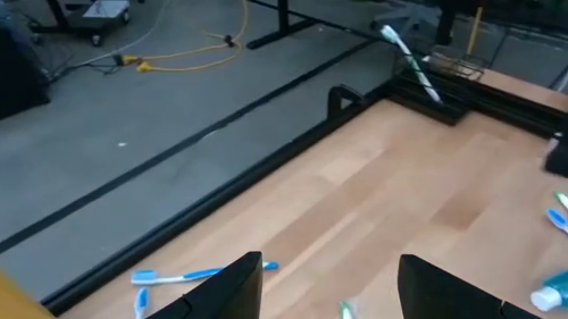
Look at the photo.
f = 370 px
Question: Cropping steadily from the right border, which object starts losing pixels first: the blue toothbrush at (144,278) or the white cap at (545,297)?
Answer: the white cap

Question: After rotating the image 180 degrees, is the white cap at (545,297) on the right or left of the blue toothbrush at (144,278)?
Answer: left

